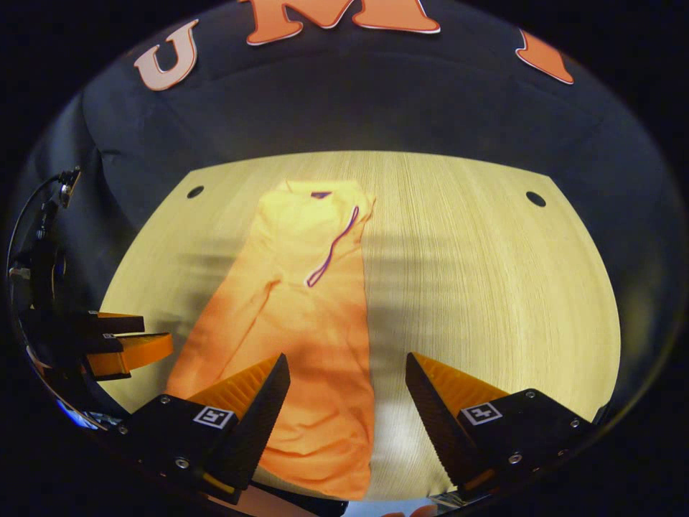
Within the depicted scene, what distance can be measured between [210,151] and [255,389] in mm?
645

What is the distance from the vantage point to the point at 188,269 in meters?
0.299

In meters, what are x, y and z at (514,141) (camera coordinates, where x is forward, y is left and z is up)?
(0.335, -0.372, 0.295)

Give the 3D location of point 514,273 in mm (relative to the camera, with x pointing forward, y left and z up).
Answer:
(251, -233, -22)

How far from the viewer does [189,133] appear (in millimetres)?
413

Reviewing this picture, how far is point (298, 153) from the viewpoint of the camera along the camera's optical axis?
496 millimetres

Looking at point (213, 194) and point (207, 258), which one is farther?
point (213, 194)

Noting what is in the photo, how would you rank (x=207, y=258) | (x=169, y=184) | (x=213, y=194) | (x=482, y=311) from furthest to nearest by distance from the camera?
1. (x=169, y=184)
2. (x=213, y=194)
3. (x=207, y=258)
4. (x=482, y=311)

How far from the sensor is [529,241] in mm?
279

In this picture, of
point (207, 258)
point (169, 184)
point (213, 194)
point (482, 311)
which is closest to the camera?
point (482, 311)

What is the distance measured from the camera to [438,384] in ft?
0.318

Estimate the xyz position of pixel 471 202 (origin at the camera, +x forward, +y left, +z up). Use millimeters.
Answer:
(337, -214, 109)

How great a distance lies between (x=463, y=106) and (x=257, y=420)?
543 millimetres

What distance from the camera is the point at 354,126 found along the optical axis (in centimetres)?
40.7

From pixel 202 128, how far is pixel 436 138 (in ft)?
1.822

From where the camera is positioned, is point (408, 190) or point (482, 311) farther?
point (408, 190)

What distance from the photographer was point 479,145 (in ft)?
1.259

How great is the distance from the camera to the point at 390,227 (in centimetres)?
31.3

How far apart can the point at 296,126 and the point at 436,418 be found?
553mm

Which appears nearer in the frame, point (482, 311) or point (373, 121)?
point (482, 311)

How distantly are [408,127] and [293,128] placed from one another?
0.243m

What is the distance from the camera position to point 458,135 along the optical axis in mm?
376

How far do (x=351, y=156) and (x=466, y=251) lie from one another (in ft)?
1.054
